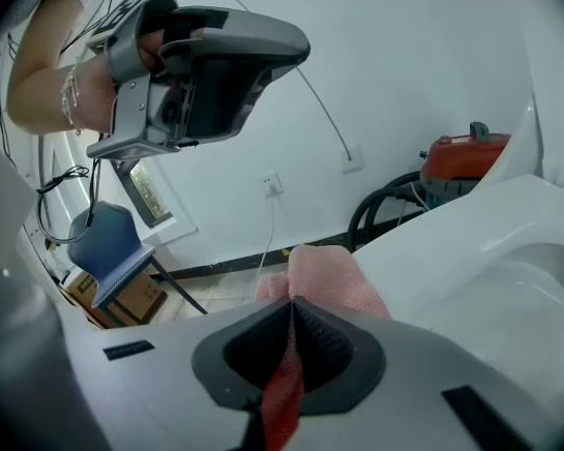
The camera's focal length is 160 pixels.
> Quick one: the spot at pixel x=406, y=278 nearer the lens than the spot at pixel x=218, y=230?
yes
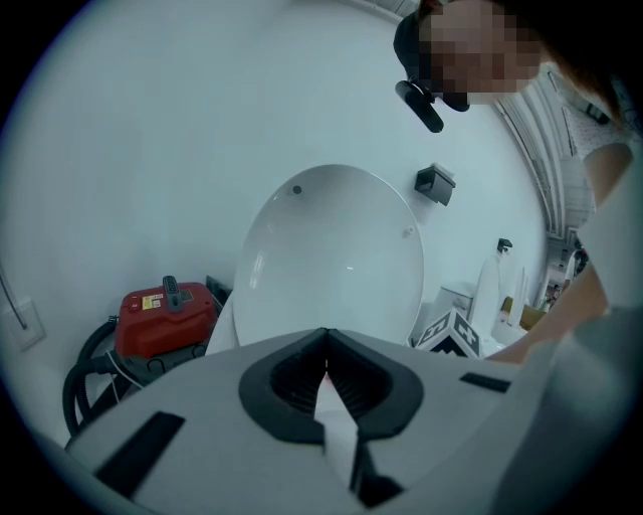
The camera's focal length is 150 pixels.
> Quick one: the spot at pixel x=338, y=170 nearer the lens than the spot at pixel x=264, y=132?
yes
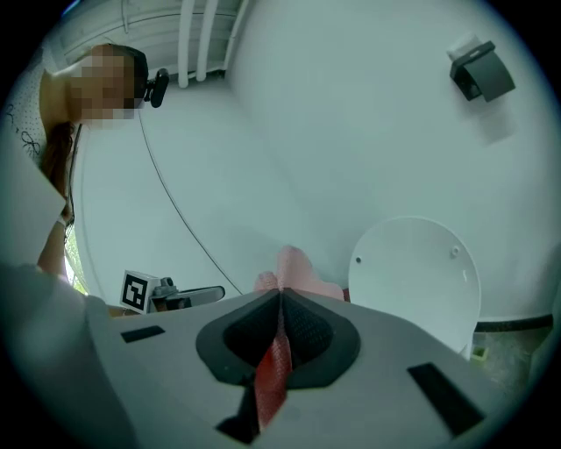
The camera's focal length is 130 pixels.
> Quick one: the spot at pixel x=282, y=283 nearer the lens than the spot at pixel x=261, y=118?
yes
